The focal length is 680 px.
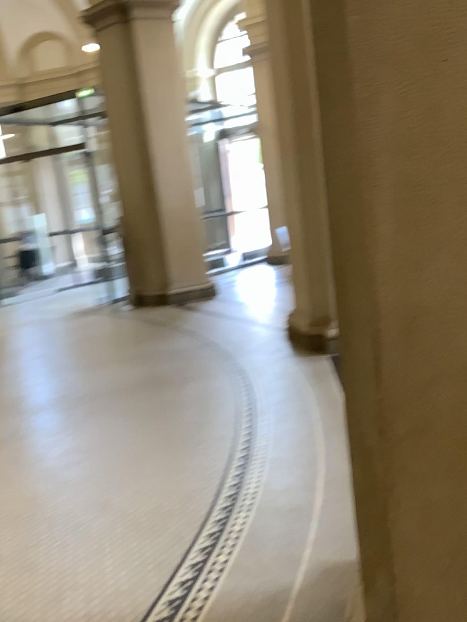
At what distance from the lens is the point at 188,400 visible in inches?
195

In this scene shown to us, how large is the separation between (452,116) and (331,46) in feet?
1.27

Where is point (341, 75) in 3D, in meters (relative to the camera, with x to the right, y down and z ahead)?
(0.22, -0.48, 1.42)

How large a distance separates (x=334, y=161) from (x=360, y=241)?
0.86ft

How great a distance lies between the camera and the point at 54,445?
4.40 metres

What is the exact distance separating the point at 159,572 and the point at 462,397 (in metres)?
1.82

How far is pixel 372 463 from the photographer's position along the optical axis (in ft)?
5.03

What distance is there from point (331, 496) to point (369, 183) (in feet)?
7.15

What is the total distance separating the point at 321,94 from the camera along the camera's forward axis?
157 cm

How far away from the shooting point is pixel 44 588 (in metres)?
2.68

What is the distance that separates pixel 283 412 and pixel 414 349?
3173mm

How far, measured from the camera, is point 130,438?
14.3ft

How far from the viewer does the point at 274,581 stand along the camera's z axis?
8.31ft

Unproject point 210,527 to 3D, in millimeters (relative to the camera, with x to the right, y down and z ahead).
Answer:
(-104, 976, 3041)

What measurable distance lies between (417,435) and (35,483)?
2.95 meters

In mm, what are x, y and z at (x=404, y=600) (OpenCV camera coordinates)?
(372, 630, 1453)

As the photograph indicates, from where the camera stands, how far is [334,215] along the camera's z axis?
161 centimetres

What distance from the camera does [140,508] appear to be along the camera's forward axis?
3328 mm
